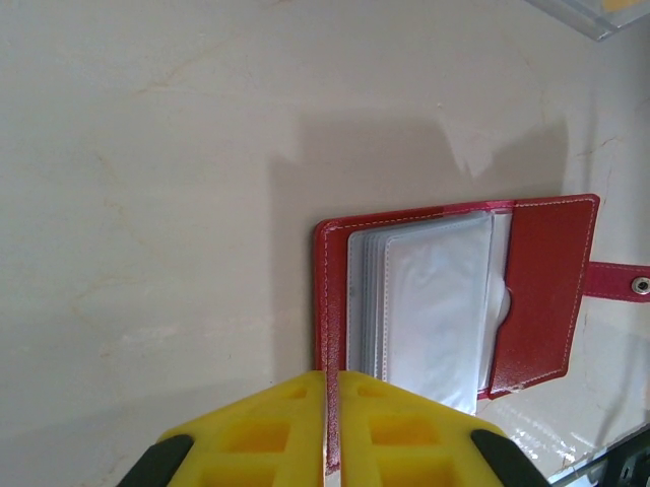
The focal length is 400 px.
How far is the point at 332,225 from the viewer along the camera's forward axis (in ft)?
0.439

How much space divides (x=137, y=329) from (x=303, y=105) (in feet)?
0.271

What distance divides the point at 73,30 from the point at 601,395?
0.356m

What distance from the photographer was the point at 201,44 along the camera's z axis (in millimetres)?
105

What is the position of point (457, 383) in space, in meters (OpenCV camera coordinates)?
(0.057, 0.061, 0.172)

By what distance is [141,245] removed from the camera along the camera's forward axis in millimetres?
109

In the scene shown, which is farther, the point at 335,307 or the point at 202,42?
the point at 335,307

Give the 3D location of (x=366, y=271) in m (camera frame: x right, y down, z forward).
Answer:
(0.014, 0.010, 0.140)

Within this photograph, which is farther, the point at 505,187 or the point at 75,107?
the point at 505,187

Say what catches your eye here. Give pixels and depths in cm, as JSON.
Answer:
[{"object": "greyish pockets", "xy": [437, 304], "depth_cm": 15.5}]

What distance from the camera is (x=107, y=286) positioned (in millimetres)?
107

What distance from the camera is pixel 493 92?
0.527 ft

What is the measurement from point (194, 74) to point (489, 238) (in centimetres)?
12.4

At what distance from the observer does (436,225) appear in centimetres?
14.7

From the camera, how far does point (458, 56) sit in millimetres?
148

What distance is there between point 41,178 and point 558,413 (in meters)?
0.300

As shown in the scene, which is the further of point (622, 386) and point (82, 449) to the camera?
point (622, 386)

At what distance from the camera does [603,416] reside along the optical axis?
0.958 ft
